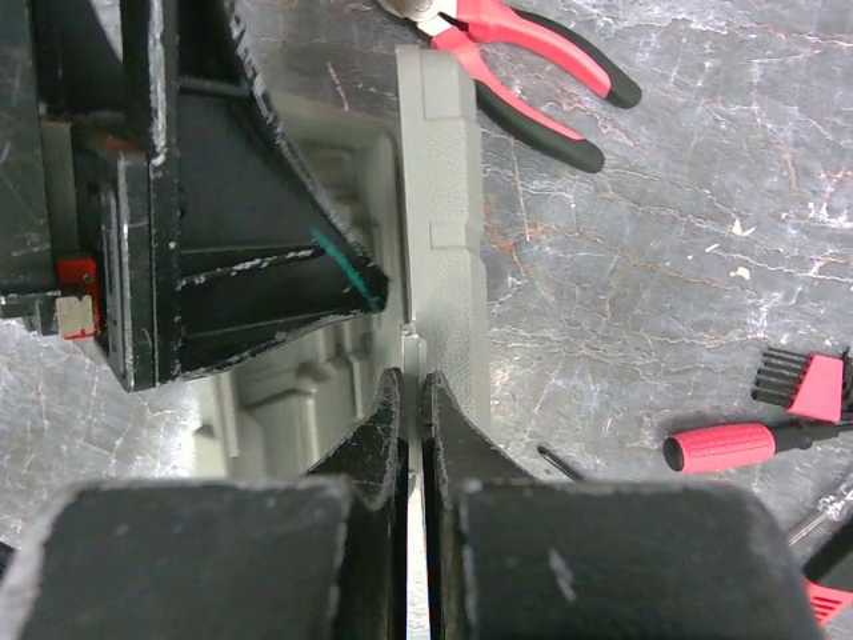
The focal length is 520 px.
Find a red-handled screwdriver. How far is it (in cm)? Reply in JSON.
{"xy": [721, 447], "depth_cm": 27.8}
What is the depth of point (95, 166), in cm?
11.0
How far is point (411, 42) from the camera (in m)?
0.277
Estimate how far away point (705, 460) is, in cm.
27.7
